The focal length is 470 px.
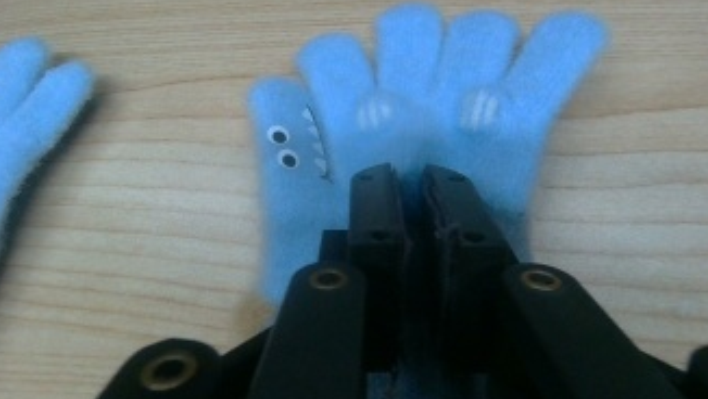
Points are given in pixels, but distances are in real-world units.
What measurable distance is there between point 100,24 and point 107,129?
0.160 ft

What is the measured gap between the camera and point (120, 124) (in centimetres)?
14.5

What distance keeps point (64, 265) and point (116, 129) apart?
0.143 ft

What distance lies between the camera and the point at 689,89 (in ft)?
0.40

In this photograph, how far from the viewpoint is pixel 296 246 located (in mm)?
99

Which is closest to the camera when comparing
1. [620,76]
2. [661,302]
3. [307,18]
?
[661,302]

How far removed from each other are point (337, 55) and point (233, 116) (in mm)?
38

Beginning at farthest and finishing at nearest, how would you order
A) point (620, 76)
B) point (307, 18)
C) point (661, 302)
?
point (307, 18), point (620, 76), point (661, 302)

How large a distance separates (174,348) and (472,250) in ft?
0.15

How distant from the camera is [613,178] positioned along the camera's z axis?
11.4 centimetres

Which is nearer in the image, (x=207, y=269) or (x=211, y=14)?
(x=207, y=269)

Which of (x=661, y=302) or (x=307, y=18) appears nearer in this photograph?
(x=661, y=302)

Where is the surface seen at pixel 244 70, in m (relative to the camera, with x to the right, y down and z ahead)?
(-0.034, -0.041, 0.147)

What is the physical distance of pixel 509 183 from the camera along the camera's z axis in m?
0.10

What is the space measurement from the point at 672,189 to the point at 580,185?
2.0cm

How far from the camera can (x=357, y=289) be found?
70 mm

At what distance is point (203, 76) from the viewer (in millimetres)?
149

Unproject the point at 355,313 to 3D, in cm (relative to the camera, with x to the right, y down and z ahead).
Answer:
(0.0, 1.6, 6.5)

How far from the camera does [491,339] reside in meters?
0.08

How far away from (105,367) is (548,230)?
4.31 inches

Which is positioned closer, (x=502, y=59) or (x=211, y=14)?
(x=502, y=59)

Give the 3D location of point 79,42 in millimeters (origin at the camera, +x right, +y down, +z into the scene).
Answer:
(-97, -55, 164)

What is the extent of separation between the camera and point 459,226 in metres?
0.08
